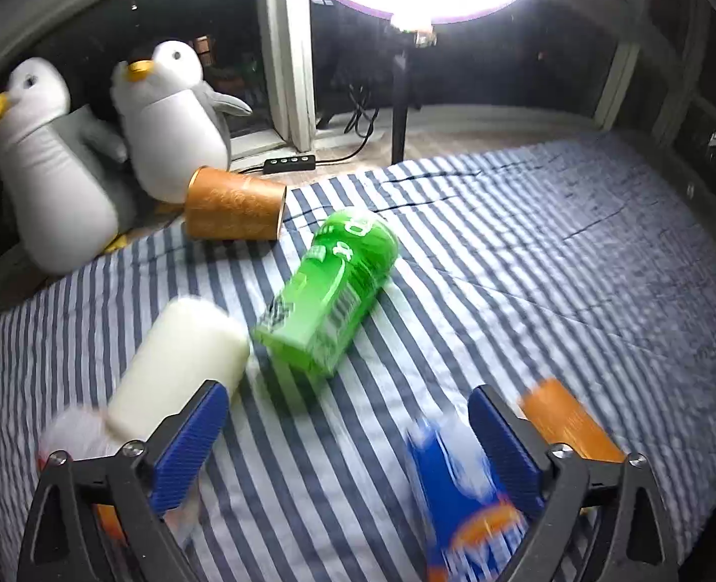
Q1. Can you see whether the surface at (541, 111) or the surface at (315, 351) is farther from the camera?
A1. surface at (541, 111)

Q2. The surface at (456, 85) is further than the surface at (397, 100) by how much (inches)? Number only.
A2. 5.0

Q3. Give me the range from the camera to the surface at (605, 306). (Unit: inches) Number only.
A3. 10.2

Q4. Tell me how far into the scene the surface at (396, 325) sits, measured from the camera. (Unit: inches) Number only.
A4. 9.7

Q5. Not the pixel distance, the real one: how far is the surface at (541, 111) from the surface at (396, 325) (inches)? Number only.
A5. 27.1

